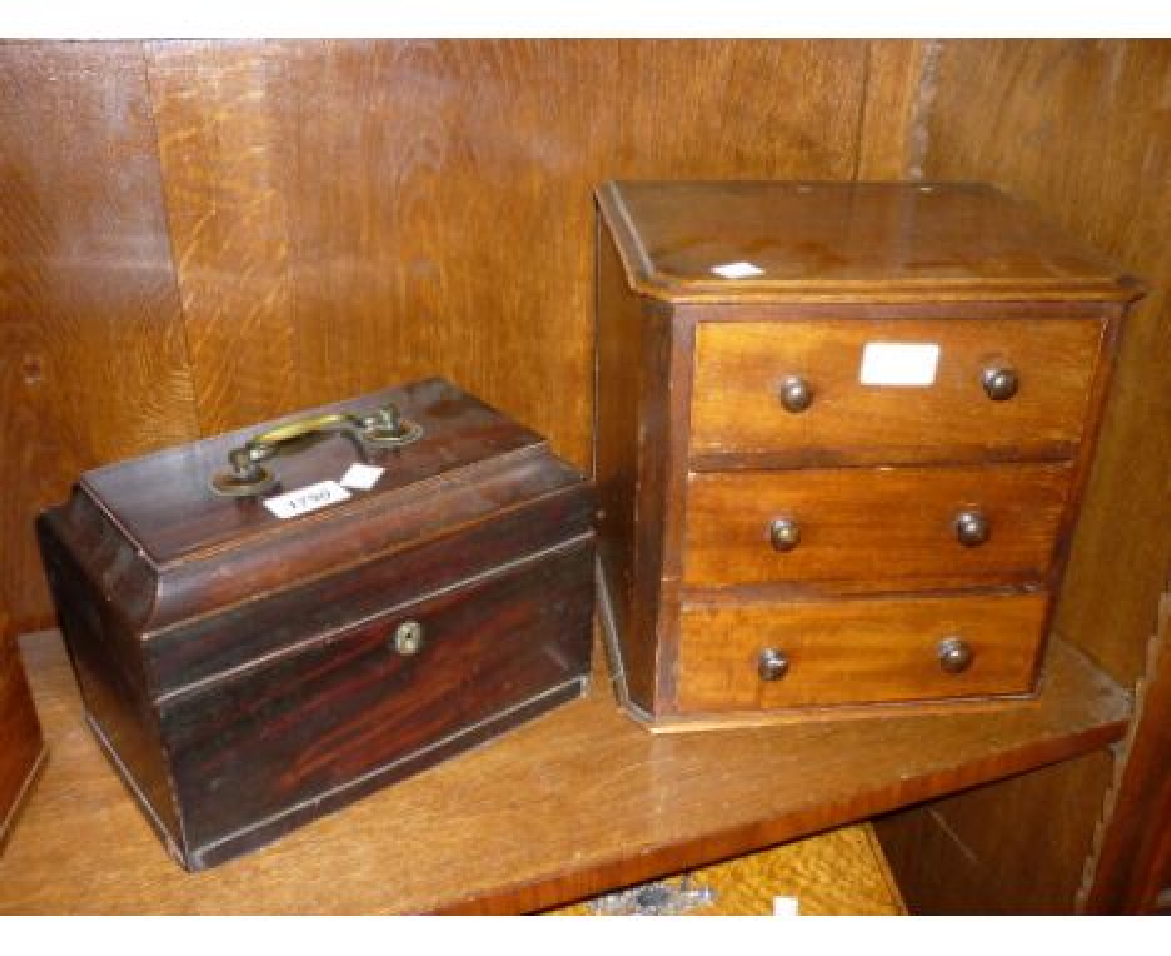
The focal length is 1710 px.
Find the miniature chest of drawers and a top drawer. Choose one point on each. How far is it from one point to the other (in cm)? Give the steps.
Miniature chest of drawers: at (836, 444), depth ≈ 82.6 cm
Top drawer: at (887, 404), depth ≈ 82.0 cm
Gap across the image ≈ 3.0 cm
Depth gap = 82.6 - 82.0 = 0.6 cm
Distance = √(gap across the image² + depth gap²) = √(3.0² + 0.6²) = 3.1 cm
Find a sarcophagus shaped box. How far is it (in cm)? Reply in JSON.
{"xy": [319, 606], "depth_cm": 78.6}
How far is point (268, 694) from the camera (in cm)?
78.3
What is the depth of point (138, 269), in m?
0.907
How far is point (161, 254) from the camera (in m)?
0.907
